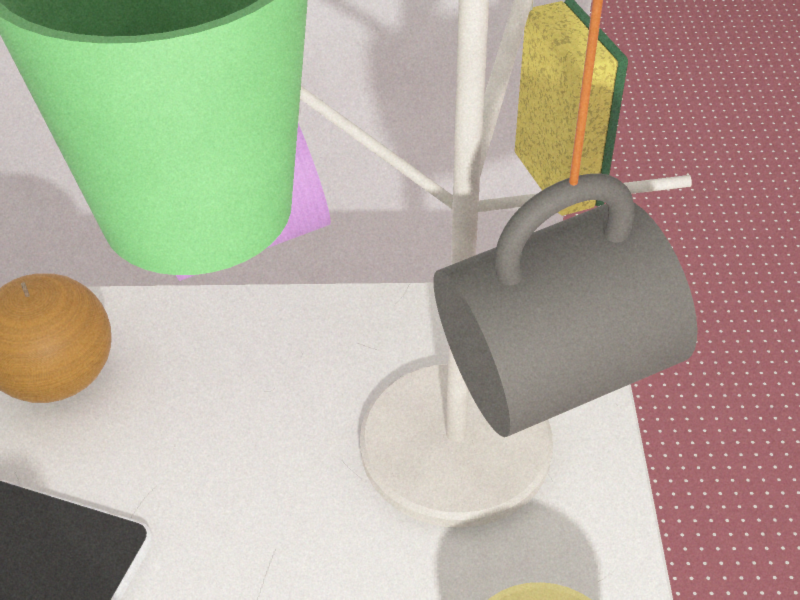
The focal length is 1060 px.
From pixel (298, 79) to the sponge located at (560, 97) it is 35.1 cm.
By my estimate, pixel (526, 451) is 62.8 cm from the camera.
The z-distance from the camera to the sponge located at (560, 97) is 61.5 cm.
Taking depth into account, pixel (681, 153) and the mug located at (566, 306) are 150.0 cm apart.
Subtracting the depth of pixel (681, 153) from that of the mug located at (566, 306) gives -141.7 cm.
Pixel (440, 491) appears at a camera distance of 60.9 cm.
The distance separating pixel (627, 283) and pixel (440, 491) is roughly 24.1 cm.
